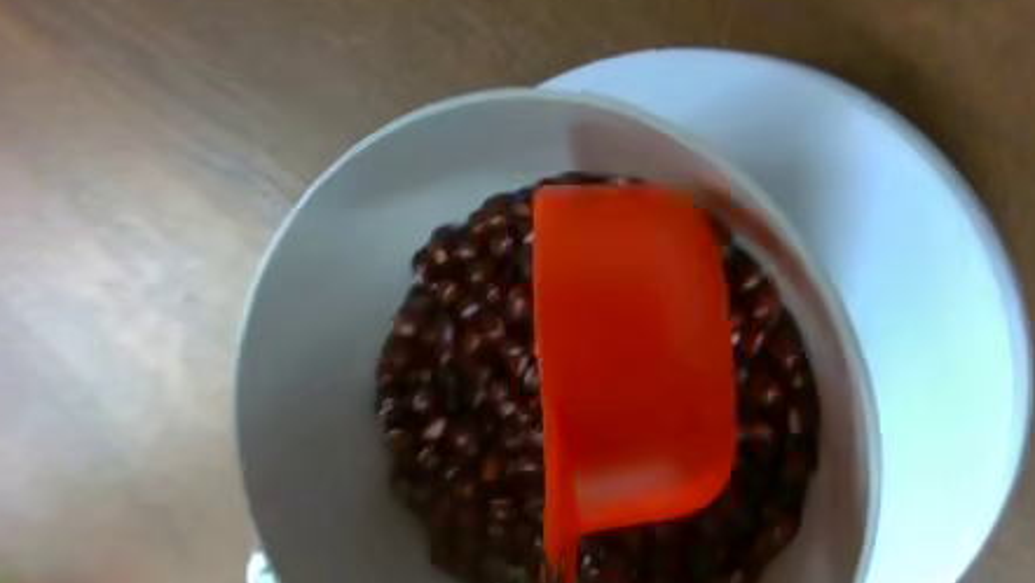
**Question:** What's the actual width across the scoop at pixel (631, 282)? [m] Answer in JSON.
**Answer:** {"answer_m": 0.031}

